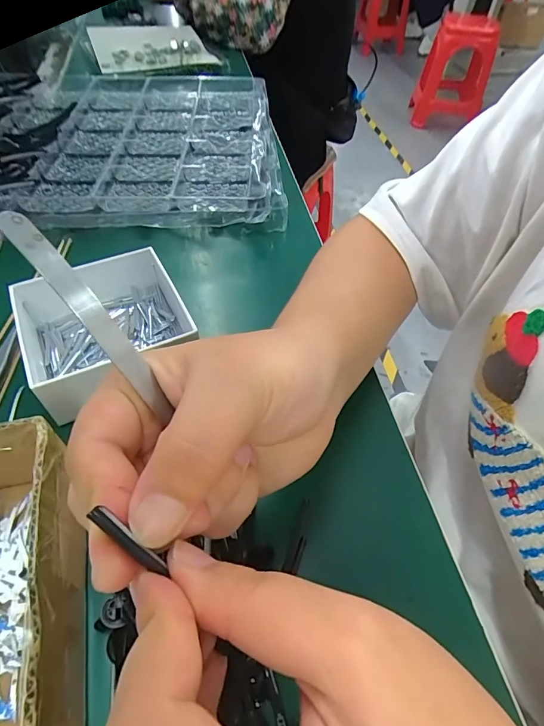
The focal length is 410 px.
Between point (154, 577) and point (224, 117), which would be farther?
point (224, 117)

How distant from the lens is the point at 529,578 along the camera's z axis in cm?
22.1

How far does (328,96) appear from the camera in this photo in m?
0.98

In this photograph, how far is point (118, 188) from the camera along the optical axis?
401mm

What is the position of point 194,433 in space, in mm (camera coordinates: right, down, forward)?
(-21, 19, 110)

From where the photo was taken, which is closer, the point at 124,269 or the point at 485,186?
the point at 485,186

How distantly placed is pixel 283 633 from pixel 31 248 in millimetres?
128

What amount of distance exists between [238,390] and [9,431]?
147mm

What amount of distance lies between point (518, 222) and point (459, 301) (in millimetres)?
76

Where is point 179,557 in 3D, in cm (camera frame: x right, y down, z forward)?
(-2.5, 5.3, 11.0)

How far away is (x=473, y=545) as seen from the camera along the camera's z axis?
286 mm

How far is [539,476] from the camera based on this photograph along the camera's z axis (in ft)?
0.71

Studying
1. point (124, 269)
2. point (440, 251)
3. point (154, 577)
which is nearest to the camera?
point (154, 577)

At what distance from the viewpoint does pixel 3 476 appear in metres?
0.23

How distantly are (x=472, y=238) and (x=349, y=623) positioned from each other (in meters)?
0.23

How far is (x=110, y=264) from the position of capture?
1.005 ft

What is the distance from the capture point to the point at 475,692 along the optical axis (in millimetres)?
101

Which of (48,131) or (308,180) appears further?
(308,180)

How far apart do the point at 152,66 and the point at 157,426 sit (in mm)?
757

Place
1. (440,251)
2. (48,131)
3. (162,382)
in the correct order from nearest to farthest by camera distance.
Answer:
1. (162,382)
2. (440,251)
3. (48,131)

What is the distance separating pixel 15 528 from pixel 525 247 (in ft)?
1.04

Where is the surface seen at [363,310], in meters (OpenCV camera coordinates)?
(0.051, -0.029, 0.225)

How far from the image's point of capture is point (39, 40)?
72.6cm
